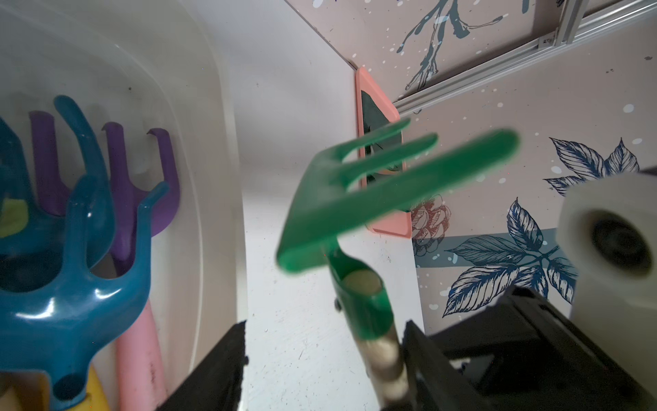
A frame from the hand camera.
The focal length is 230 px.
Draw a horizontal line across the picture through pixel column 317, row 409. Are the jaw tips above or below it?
The jaw tips appear above pixel column 317, row 409 in the picture.
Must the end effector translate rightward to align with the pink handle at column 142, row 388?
nope
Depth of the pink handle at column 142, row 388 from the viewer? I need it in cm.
Relative to the camera, the pink handle at column 142, row 388 sits at a depth of 14.7 cm.
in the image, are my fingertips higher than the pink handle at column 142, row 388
Yep.
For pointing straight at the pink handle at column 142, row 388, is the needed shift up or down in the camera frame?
As shown by the wrist cam, the gripper reaches the pink handle at column 142, row 388 in aim by moving down.
